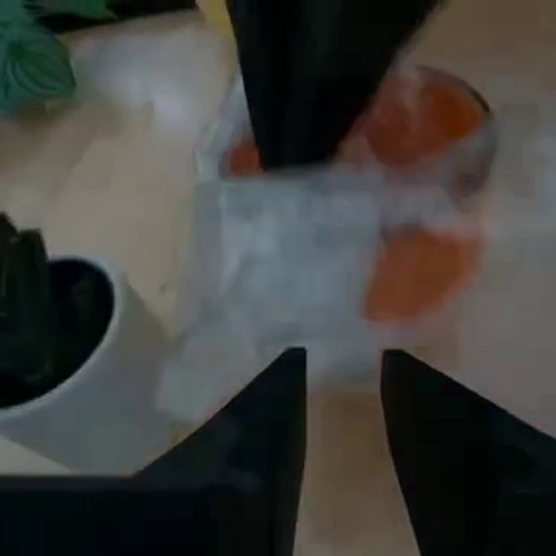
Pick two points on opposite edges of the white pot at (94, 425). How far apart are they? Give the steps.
Real size ≈ 6.7 cm
Edge pixels: (35, 450), (147, 309)
Apparent size = √((147 - 35)² + (450 - 309)²) = 180 px
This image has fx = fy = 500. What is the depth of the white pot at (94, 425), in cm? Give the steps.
Depth = focal length × real size / apparent size = 500 × 6.7 / 180 = 18.6 cm
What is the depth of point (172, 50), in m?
0.469
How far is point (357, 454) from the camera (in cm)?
20.8
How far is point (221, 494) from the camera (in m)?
0.035
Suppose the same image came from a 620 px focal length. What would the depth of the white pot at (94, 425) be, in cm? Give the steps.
Depth = focal length × real size / apparent size = 620 × 6.7 / 180 = 23.1 cm
